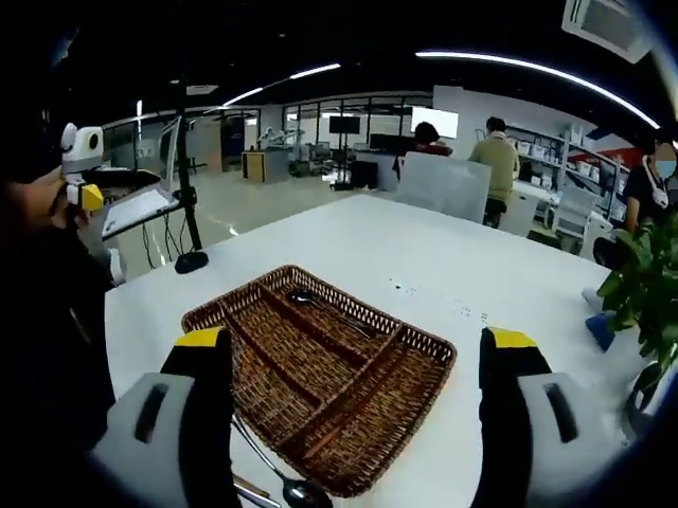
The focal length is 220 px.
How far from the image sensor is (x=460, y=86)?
344.3cm

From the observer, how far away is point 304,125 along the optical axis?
561.1 centimetres

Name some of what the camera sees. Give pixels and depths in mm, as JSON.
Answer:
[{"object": "wicker tray", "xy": [318, 365], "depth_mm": 281}]

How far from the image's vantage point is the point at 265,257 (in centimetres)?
55.1

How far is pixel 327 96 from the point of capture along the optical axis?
513.5 cm

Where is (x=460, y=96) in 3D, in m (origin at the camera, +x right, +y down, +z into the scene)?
(2.248, -2.856, 3.548)

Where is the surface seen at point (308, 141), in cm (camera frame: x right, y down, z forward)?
(-117.6, -266.4, 584.4)

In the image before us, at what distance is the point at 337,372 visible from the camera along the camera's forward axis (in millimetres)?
274

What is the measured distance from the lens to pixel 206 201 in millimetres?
3547

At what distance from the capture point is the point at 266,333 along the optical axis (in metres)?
0.326

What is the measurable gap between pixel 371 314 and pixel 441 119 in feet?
10.151

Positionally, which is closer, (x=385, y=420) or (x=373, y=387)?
(x=385, y=420)

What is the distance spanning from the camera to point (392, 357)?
0.972ft

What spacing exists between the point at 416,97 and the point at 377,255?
17.259ft

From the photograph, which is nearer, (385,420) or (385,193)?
(385,420)

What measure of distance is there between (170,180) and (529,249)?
1.248 meters

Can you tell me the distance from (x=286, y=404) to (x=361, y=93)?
20.064 feet

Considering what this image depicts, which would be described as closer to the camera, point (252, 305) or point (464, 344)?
point (464, 344)
